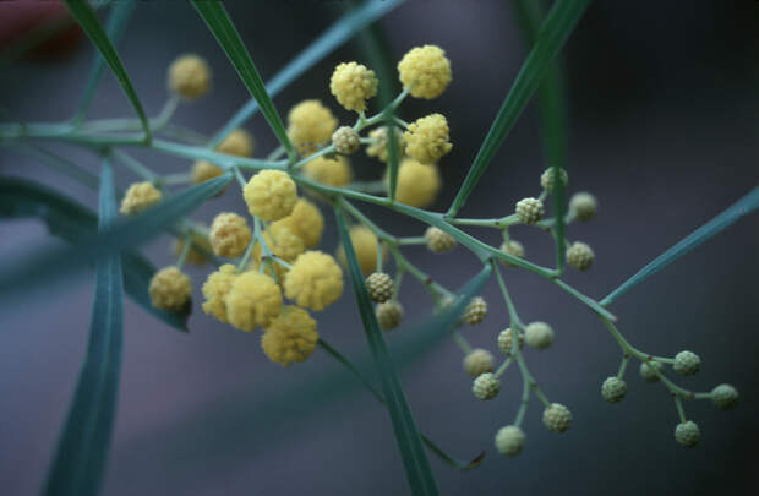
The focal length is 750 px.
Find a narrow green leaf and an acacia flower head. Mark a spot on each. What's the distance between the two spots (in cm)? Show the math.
Narrow green leaf: at (381, 399), depth ≈ 8.9 cm
Acacia flower head: at (353, 85), depth ≈ 8.6 cm
Offset across the image ≈ 3.7 cm
Depth offset = 8.9 - 8.6 = 0.3 cm
Straight-line distance = √(offset across the image² + depth offset²) = √(3.7² + 0.3²) = 3.7 cm
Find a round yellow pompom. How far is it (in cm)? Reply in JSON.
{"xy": [252, 301], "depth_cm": 8.2}
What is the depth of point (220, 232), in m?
0.090
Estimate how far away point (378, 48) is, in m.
0.077
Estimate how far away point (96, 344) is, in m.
0.084
